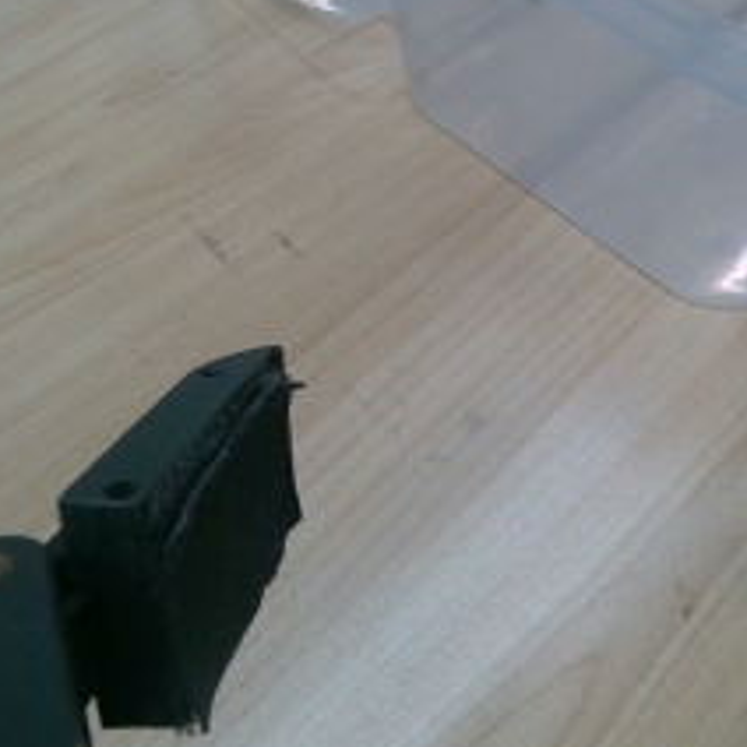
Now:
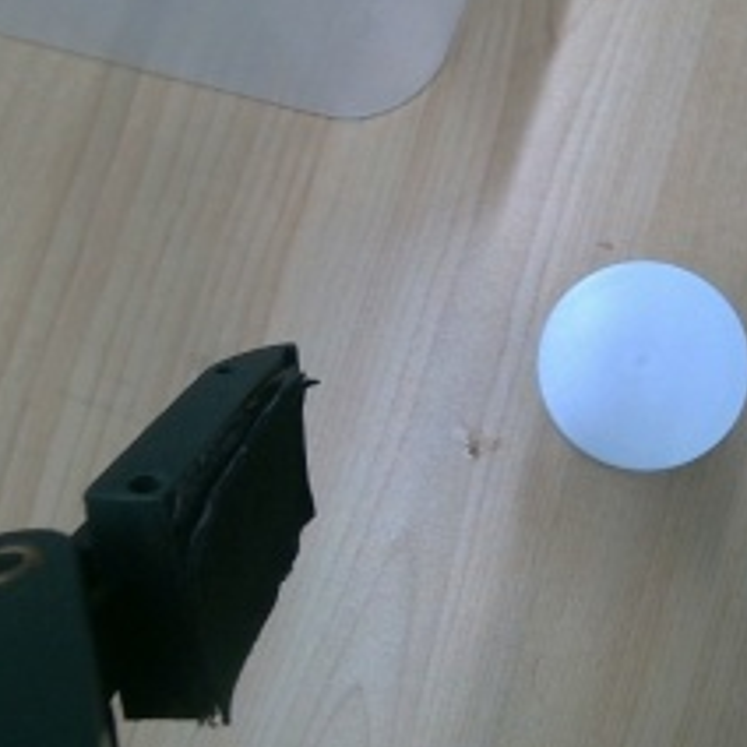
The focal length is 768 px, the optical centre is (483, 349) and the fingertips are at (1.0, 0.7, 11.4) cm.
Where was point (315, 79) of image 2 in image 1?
[669, 256]
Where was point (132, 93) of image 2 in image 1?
[516, 204]
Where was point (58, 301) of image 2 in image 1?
[381, 319]
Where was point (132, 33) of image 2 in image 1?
[539, 161]
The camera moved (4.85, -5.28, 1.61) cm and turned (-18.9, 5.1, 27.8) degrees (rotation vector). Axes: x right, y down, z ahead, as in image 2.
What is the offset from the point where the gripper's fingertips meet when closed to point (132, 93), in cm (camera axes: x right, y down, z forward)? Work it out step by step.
Same point in image 1: (516, 204)
Lens distortion: small
Without the rotation = (516, 204) rotated by (18.9, -5.1, -27.8) degrees = (302, -58)
Parallax in x = 302 - 132 = 170 px
Pixels from centre = 302 - 483 = -181 px
Depth = (focal length * move right - pixels from centre * move ahead) / parallax = (768 * 4.85 - (-181) * 1.61) / 170 = (3724.8 - (-291.41)) / 170 = 4016.21 / 170 = 23.6 cm
Right of the camera = (x - centre x) * depth / focal length = (132 - 483) * 23.6 / 768 = -10.8 cm
Down from the camera = (y - centre y) * depth / focal length = (93 - 349) * 23.6 / 768 = -7.9 cm
From the fingertips = (right, down, depth) - fingertips = (-10.8, -7.9, 23.6) - (1.0, 0.7, 11.4) = (-11.8, -8.6, 12.2) cm
Would the fingertips close on that exact spot? no
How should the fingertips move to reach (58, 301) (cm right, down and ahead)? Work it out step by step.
Same point in image 1: (381, 319)
Lens distortion: small
Without the rotation = (381, 319) rotated by (18.9, -5.1, -27.8) degrees = (238, 134)
Parallax in x = 238 - 58 = 180 px
Pixels from centre = 238 - 483 = -245 px
Depth = (focal length * move right - pixels from centre * move ahead) / parallax = (768 * 4.85 - (-245) * 1.61) / 180 = (3724.8 - (-394.45)) / 180 = 4119.25 / 180 = 22.9 cm
Right of the camera = (x - centre x) * depth / focal length = (58 - 483) * 22.9 / 768 = -12.7 cm
Down from the camera = (y - centre y) * depth / focal length = (301 - 349) * 22.9 / 768 = -1.4 cm
From the fingertips = (right, down, depth) - fingertips = (-12.7, -1.4, 22.9) - (1.0, 0.7, 11.4) = (-13.7, -2.1, 11.5) cm
Would the fingertips close on that exact spot? no
